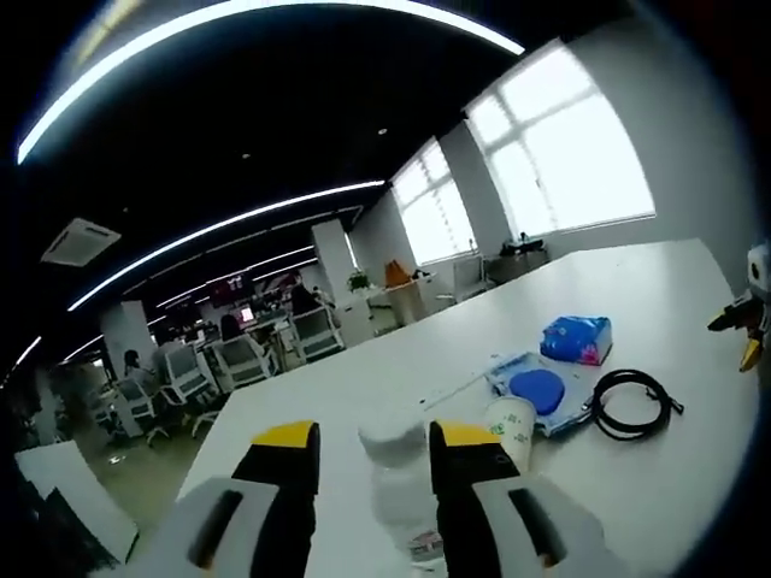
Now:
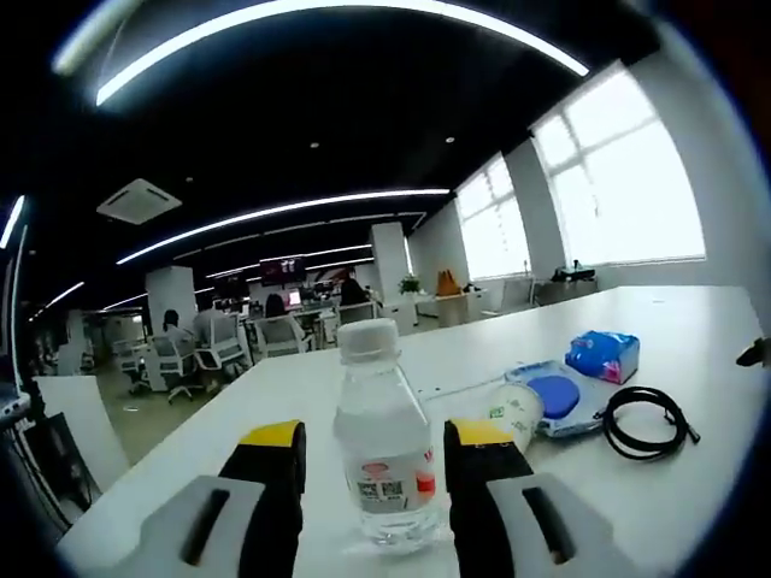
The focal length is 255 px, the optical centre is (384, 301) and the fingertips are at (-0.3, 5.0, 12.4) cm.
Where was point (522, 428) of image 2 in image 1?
[523, 438]
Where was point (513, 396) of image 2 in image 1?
[508, 410]
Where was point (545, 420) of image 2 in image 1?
[539, 421]
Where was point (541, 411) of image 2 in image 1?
[534, 414]
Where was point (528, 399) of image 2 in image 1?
[521, 409]
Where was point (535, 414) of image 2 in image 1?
[530, 421]
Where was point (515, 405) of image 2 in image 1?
[512, 419]
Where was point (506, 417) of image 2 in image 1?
[507, 433]
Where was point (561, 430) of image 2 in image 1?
[556, 428]
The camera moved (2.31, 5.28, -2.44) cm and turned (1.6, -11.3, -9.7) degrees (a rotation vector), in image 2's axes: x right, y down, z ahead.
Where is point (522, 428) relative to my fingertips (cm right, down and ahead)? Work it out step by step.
In image 1: (523, 438)
Lens distortion: too large to triangulate
Depth by eye: about 20.1 cm
Right of the camera: about 13.5 cm
Down from the camera: about 12.4 cm
From the fingertips = (right, down, depth) - fingertips = (13.5, 12.4, 20.1) - (-0.3, 5.0, 12.4) = (13.8, 7.4, 7.7) cm
Between the fingers? no
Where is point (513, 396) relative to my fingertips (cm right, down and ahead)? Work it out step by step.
In image 1: (508, 410)
Lens distortion: too large to triangulate
Depth by eye: about 23.5 cm
Right of the camera: about 13.9 cm
Down from the camera: about 10.2 cm
From the fingertips = (right, down, depth) - fingertips = (13.9, 10.2, 23.5) - (-0.3, 5.0, 12.4) = (14.2, 5.2, 11.1) cm
Between the fingers? no
